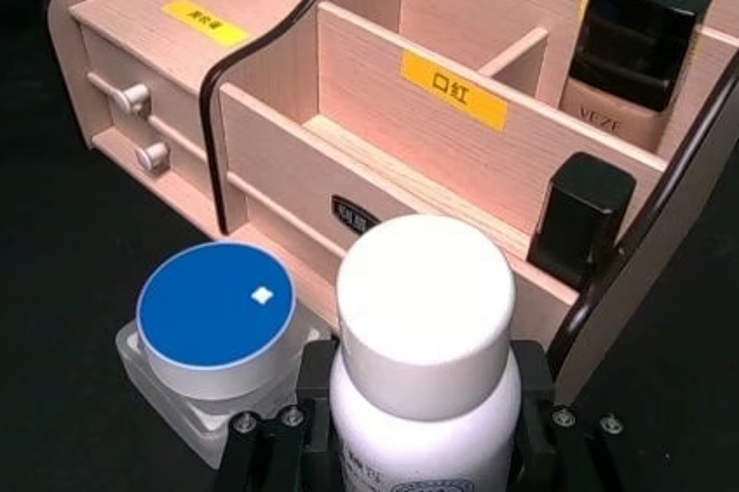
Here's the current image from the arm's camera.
- How wide must the gripper open to fit around the white cap at (424, 285)?
A: 30 mm B: 53 mm C: 93 mm
- A
- What's the depth of the bottle at (424, 377) in this frame?
A: 189 mm B: 72 mm C: 117 mm
- C
